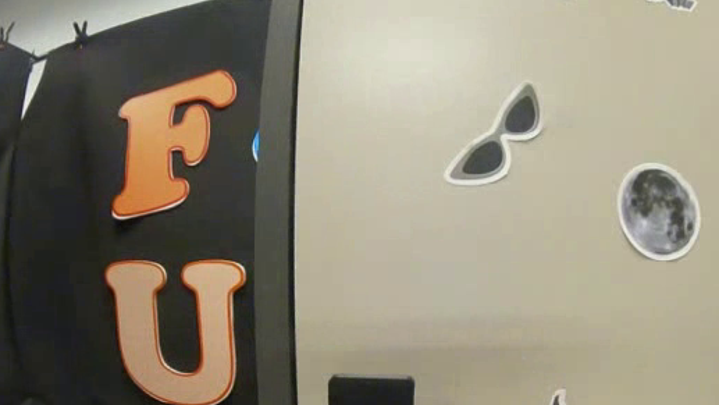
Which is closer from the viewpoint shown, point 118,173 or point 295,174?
point 295,174

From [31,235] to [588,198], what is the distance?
1.042 meters

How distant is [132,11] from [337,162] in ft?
3.946

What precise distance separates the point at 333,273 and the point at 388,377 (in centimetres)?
5.1

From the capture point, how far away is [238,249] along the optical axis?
0.727 m

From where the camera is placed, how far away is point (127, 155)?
824 millimetres

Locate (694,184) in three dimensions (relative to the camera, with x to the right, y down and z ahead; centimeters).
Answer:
(14.8, -1.8, 16.4)

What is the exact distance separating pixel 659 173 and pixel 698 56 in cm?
9.2

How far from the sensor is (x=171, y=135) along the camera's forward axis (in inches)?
32.13

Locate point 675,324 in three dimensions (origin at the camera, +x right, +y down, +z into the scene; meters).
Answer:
(0.134, 0.051, 0.152)

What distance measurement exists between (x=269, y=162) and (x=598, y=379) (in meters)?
0.169

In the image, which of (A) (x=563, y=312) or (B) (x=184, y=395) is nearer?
(A) (x=563, y=312)

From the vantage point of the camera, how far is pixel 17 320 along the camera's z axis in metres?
0.762

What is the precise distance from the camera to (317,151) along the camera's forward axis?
18.4cm

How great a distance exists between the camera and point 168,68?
0.876 metres

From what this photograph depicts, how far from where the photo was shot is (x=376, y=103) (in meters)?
0.186

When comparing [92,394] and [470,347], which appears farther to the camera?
[92,394]

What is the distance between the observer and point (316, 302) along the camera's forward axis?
17.0 cm

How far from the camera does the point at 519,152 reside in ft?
0.575

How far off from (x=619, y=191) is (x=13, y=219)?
3.654 ft

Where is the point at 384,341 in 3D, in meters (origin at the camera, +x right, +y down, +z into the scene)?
(0.010, 0.060, 0.164)
